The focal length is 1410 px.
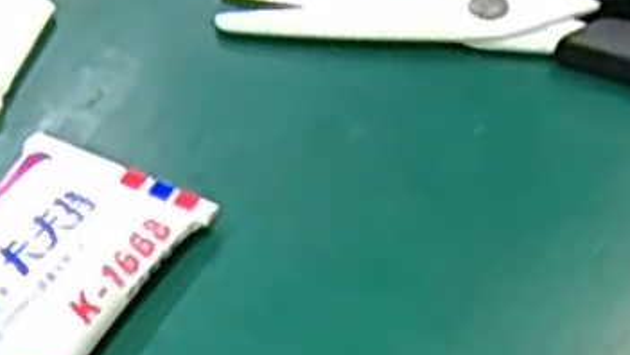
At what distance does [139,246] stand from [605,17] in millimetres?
149

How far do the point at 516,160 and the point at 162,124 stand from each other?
0.091 m

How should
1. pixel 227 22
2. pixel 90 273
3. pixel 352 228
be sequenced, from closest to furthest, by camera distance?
pixel 90 273 < pixel 352 228 < pixel 227 22

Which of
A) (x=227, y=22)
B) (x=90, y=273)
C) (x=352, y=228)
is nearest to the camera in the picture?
(x=90, y=273)

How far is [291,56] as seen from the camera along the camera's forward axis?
1.256 ft

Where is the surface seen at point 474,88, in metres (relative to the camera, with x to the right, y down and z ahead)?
(0.043, -0.024, 0.379)

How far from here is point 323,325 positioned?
1.052 ft

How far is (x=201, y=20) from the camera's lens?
1.278 ft

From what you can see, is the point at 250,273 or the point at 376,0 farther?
the point at 376,0

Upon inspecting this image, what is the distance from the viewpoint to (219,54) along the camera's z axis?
1.255ft

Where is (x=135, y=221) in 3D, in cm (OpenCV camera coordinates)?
(-4.1, 1.0, 32.0)

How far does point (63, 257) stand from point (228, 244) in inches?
1.86

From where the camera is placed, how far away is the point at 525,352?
31.4 cm

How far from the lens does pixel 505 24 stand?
384mm

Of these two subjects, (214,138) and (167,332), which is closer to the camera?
(167,332)

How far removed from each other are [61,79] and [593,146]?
0.140 m

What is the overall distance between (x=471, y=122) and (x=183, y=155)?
0.077 metres

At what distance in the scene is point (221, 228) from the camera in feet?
1.115

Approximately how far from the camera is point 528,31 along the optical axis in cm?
38.3

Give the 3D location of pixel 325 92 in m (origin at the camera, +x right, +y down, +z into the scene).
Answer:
(0.003, -0.023, 0.375)

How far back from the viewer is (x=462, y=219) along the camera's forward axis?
0.344 m
